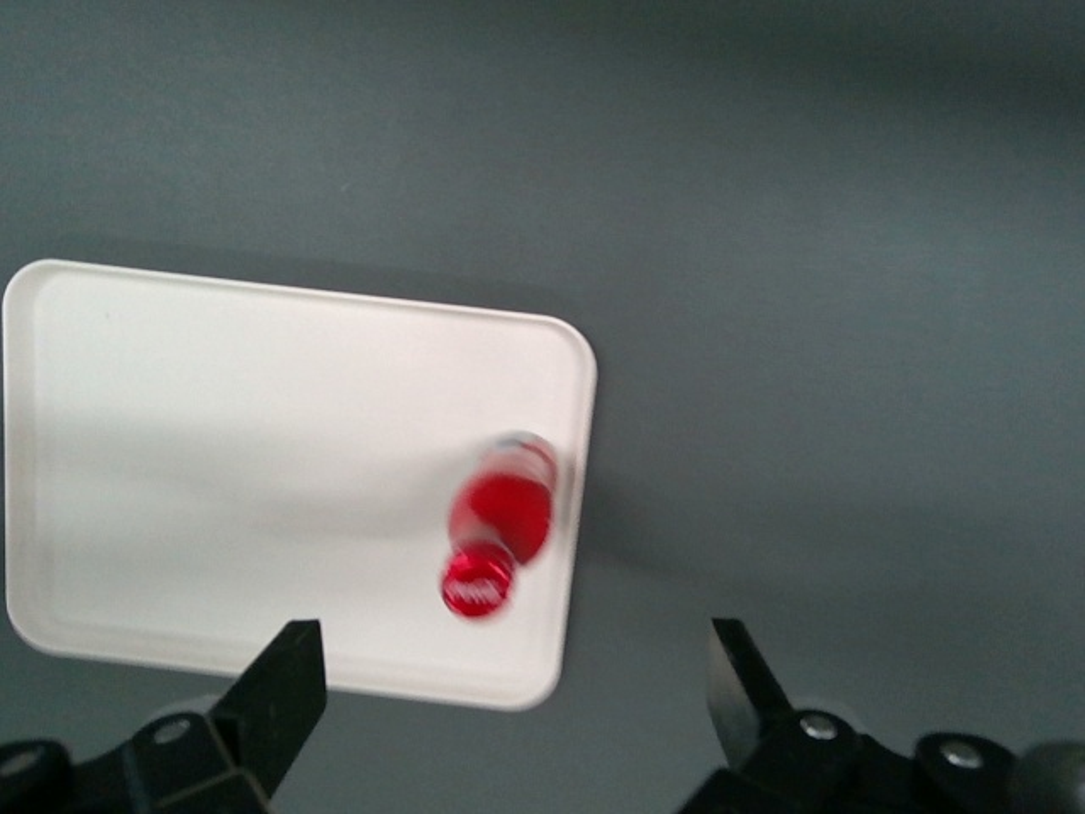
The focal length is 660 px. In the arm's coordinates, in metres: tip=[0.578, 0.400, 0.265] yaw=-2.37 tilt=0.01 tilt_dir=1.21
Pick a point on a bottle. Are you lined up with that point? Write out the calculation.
Bottle: at (502, 507)
Spot straight below the gripper: (542, 432)
Gap right in the picture ≈ -0.015 m
Gap up in the picture ≈ -0.013 m
Picture right, in the arm's axes = (cos(yaw), sin(yaw)) = (cos(-2.37), sin(-2.37)) = (-0.717, -0.697)
Picture up, in the arm's axes = (-sin(yaw), cos(yaw)) = (0.697, -0.717)
Move = gap right · picture right + gap up · picture up = -0.015 · (-0.717, -0.697) + (-0.013) · (0.697, -0.717) = (0.002, 0.020) m
New position = tip + move = (0.578, 0.400) + (0.002, 0.020) = (0.580, 0.420) m
Length of the move = √(0.002² + 0.020²) = 0.02010 m
Lined up (within 0.02 m)? 0.02010 ≥ 0.02, so no
